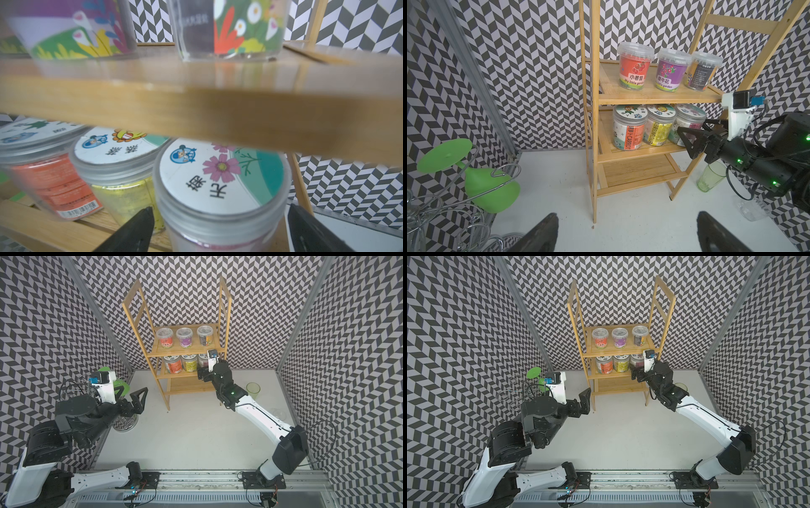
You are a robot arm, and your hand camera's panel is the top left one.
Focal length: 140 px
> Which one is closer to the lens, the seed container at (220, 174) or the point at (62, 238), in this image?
seed container at (220, 174)
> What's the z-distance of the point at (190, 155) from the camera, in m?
0.095
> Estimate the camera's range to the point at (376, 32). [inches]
10.0
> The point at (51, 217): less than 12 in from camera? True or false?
true
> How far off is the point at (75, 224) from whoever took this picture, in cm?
14.4
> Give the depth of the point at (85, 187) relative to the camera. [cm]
13.8
